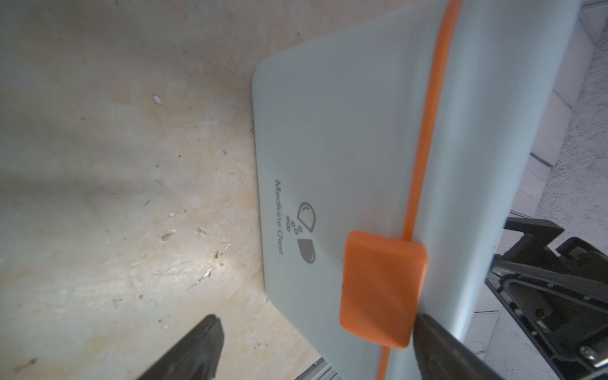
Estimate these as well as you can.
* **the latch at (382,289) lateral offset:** 29 mm to the right
